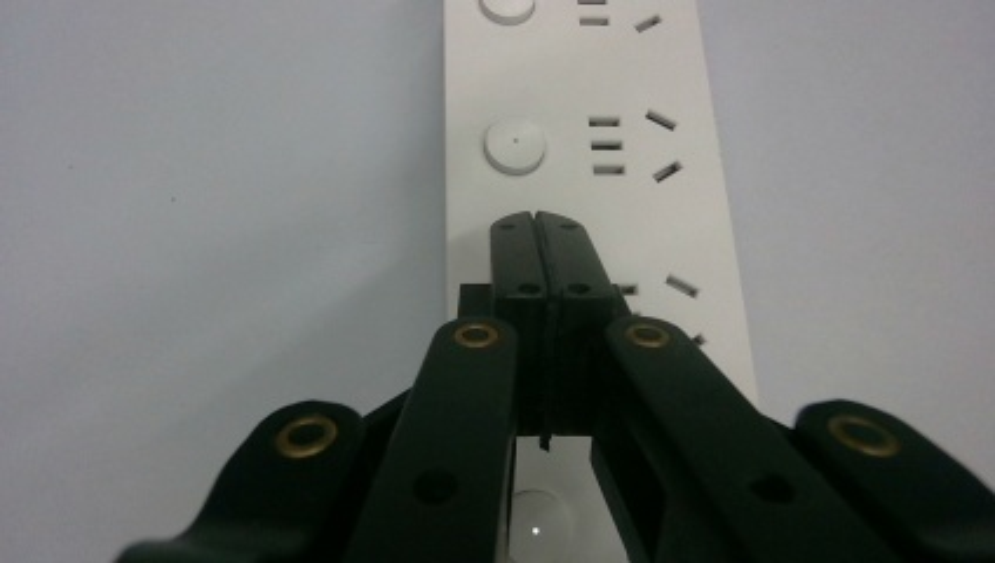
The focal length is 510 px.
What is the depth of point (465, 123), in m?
0.130
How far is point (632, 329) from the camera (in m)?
0.079
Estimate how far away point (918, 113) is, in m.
0.171
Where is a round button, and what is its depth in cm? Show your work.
Location: (517, 139)
Opposite edges: (486, 147), (545, 147)
Span in pixels = 545 - 486 = 59 px
Physical span ~ 1.5 cm
Depth = focal length * physical span / span in pixels = 510 * 1.5 / 59 = 13.0 cm
